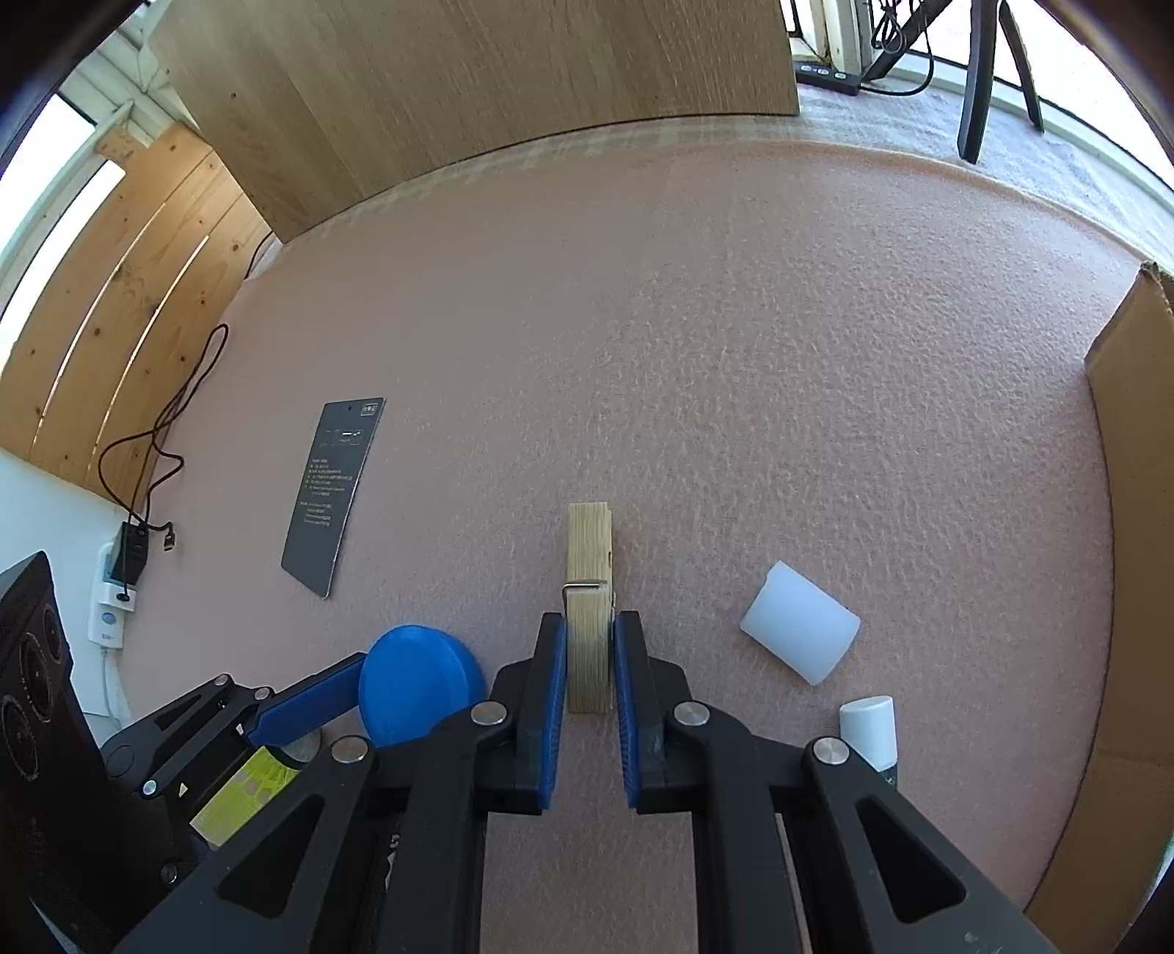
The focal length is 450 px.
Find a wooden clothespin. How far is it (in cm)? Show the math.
Location: (589, 610)
Endpoints: (588, 503), (588, 714)
Apparent size = 714 − 503 = 211 px
Actual size ≈ 6.3 cm
Depth = focal length × actual size ÷ apparent size = 450 × 6.3 ÷ 211 = 13.4 cm
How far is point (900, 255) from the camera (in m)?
0.133
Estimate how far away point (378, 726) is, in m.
0.130
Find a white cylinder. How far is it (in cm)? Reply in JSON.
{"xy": [800, 622], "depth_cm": 10.5}
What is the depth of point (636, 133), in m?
0.215
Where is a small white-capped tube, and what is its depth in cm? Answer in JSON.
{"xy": [870, 731], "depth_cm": 8.8}
